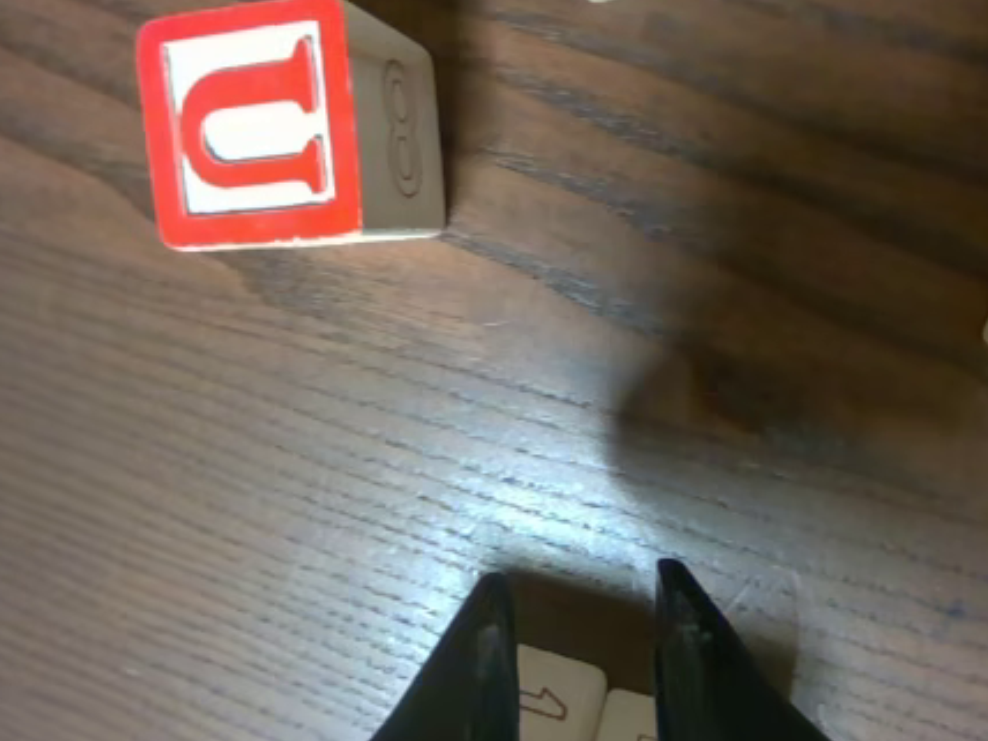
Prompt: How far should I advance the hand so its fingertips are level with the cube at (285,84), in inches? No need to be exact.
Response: approximately 1 inch

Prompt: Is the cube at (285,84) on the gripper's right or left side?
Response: left

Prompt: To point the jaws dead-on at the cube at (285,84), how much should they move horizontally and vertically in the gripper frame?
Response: 35 mm left, 64 mm up

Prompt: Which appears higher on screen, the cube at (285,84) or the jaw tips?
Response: the cube at (285,84)

